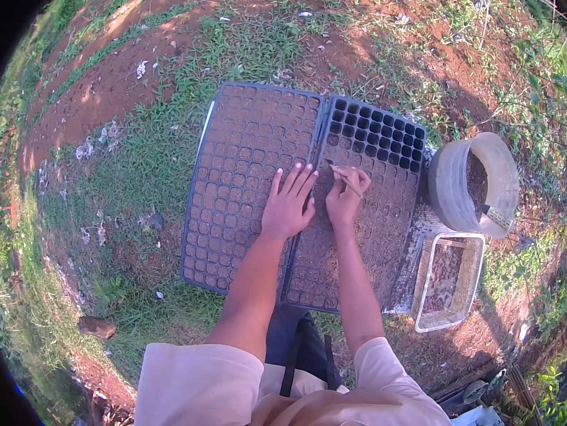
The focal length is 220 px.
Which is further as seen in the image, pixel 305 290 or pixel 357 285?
pixel 305 290

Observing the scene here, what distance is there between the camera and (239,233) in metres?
0.49

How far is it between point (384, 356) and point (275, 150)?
0.46m

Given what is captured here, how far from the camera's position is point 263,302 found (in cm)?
25.6

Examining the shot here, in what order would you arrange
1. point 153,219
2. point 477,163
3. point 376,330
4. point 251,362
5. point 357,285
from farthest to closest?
point 153,219, point 477,163, point 357,285, point 376,330, point 251,362

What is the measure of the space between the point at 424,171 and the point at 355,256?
0.33 m

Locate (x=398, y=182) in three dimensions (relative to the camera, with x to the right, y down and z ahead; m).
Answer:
(0.277, -0.075, 0.470)

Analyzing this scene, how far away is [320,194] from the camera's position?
1.584 feet

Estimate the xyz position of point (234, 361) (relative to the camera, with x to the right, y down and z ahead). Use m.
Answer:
(-0.050, 0.138, 0.167)

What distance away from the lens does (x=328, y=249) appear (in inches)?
19.02

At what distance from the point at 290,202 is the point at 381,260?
26.4 cm

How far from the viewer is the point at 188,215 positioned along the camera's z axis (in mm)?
498

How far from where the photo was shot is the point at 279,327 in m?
0.60

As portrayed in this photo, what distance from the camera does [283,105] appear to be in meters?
0.47

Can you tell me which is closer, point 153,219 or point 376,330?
point 376,330

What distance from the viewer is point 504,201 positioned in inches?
13.81

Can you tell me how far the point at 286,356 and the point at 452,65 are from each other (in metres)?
2.12

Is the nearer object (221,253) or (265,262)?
(265,262)

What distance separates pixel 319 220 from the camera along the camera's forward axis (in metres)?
0.49

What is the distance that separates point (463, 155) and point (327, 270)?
40.4cm

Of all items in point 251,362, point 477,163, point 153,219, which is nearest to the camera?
point 251,362

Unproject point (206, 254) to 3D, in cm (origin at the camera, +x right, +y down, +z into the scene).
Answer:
(-19.1, 10.0, 50.2)

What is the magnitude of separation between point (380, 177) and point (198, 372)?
0.50 meters
